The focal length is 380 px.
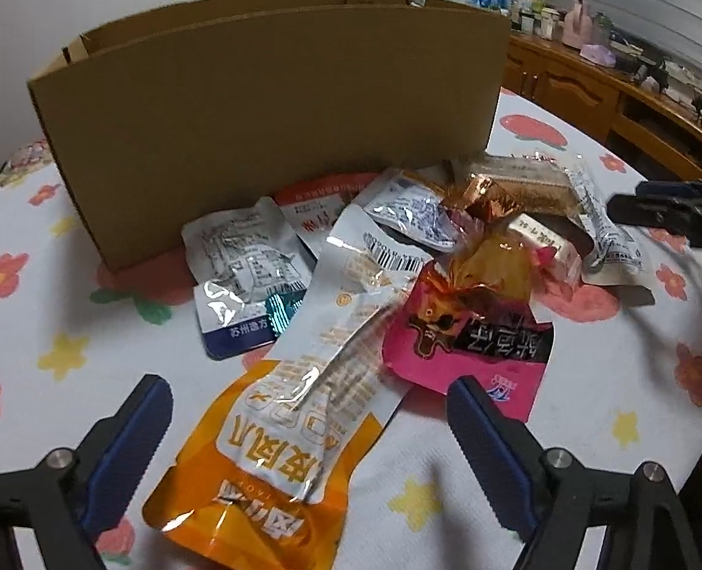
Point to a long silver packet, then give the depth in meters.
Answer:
(344, 310), 0.150 meters

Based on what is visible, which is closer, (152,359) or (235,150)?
(152,359)

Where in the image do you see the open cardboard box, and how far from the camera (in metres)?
(270, 115), 0.177 metres

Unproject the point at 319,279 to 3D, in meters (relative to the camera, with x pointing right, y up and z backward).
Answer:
(-0.013, 0.002, -0.161)

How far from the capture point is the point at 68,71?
0.104 metres

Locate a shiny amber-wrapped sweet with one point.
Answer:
(492,262)

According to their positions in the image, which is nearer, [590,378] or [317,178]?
[590,378]

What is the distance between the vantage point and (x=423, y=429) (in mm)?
142

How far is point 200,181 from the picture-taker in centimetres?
18.3

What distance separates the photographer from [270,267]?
175 millimetres

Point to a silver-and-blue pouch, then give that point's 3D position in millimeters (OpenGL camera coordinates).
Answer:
[240, 286], at (-50, -1, -167)

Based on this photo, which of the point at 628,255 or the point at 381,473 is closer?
the point at 381,473

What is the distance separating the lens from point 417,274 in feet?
0.509

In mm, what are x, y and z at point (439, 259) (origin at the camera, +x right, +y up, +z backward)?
(45, 13, -187)

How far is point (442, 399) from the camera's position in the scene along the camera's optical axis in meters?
0.150

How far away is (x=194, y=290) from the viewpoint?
168 millimetres

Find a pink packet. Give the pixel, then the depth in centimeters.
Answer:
(474, 347), 15.3 centimeters

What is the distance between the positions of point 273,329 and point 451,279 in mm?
80

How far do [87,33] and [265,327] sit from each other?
336 millimetres

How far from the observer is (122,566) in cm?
9.1

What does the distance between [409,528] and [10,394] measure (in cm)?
19.9

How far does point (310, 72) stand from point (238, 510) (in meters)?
0.194

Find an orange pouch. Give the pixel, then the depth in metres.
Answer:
(278, 457), 0.108 metres
